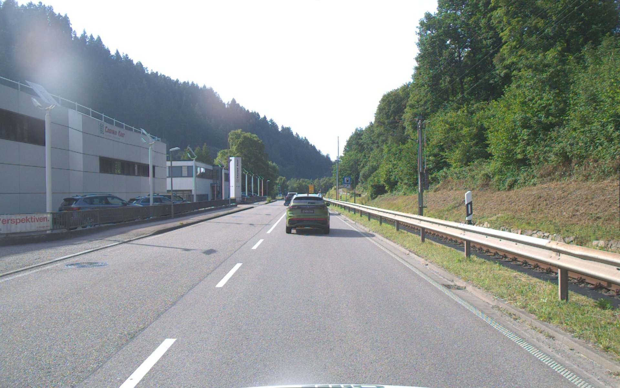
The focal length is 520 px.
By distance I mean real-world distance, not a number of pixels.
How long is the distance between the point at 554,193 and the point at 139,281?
891 inches

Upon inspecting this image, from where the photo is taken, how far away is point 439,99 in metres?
71.6

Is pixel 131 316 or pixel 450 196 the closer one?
pixel 131 316

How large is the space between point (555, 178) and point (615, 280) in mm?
26755

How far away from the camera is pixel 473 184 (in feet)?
146

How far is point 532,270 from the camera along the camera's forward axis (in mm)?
9384

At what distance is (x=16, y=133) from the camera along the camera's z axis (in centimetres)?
2891

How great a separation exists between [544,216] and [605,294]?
59.3 ft

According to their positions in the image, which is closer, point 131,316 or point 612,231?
point 131,316

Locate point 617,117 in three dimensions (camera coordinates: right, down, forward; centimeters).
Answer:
(1435, -331, 2475)

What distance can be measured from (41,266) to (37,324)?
508cm

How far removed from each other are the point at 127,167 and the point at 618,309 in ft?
150

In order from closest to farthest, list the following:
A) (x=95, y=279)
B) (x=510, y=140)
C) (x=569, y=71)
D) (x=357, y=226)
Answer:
(x=95, y=279) → (x=357, y=226) → (x=569, y=71) → (x=510, y=140)

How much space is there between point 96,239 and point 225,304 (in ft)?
35.6

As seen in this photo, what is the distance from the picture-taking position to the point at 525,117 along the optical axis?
33.5 metres

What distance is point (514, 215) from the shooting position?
1046 inches

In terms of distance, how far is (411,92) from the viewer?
79.0 metres

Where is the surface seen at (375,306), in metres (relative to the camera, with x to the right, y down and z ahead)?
(0.83, 1.51, 7.17)

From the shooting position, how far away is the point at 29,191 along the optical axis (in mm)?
29107

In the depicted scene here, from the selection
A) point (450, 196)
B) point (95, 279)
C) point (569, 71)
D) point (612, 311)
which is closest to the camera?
point (612, 311)

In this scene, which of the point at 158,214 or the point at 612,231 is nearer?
the point at 612,231

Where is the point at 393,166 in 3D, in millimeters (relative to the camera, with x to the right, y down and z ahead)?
(11644, -3497, 77608)

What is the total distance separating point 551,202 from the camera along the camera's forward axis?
25.2 meters
